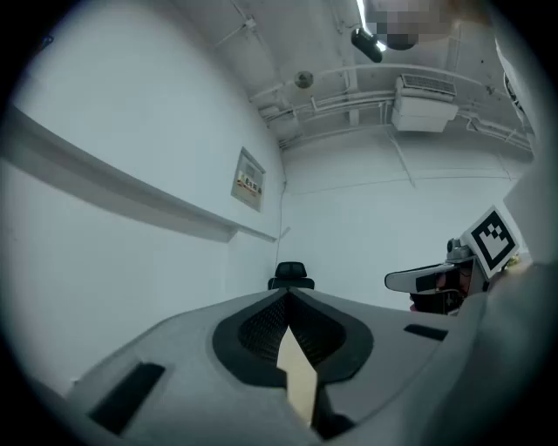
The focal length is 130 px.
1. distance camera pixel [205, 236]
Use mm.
902 millimetres
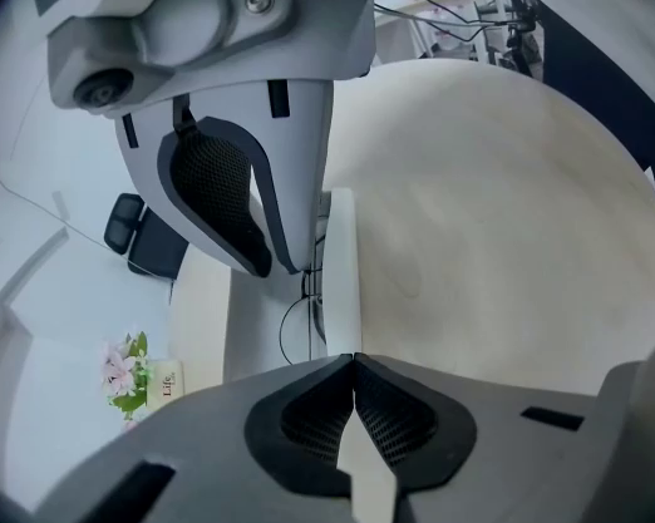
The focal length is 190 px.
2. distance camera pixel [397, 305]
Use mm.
110 millimetres
